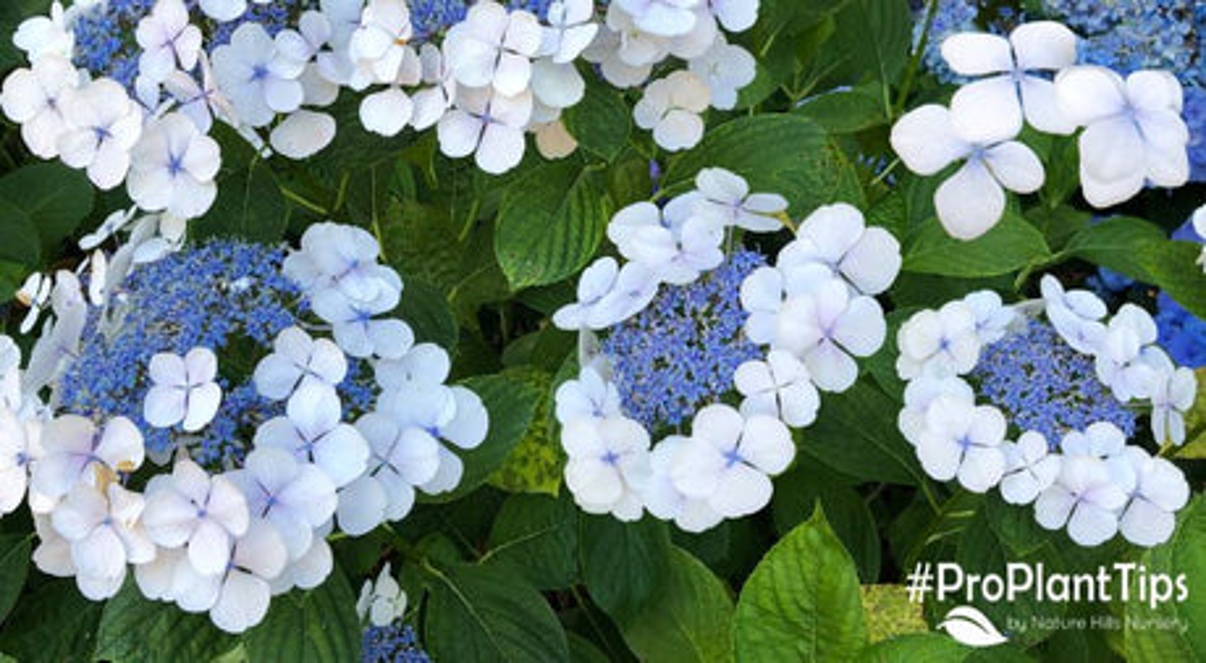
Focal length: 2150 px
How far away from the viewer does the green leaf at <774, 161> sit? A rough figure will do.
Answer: It's about 89 cm away.
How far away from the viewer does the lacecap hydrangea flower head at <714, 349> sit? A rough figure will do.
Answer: It's about 75 cm away.
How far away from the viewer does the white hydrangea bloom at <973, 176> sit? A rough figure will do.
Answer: It's about 71 cm away.
